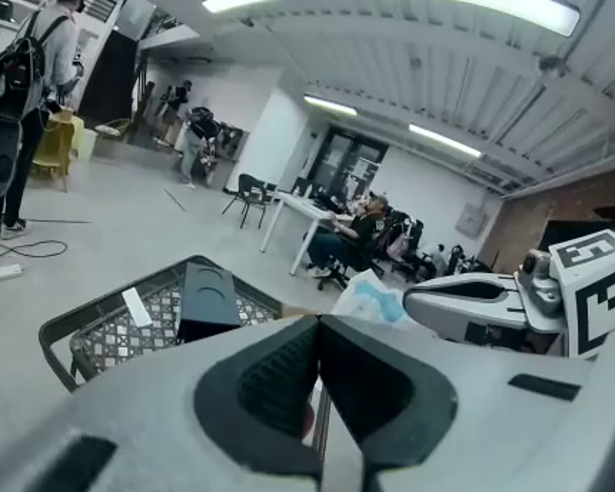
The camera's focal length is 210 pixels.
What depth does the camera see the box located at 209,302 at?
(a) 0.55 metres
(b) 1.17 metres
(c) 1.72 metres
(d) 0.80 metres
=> a
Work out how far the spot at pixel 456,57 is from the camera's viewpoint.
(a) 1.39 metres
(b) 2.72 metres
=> a
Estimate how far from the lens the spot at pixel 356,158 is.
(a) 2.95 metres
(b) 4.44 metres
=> b
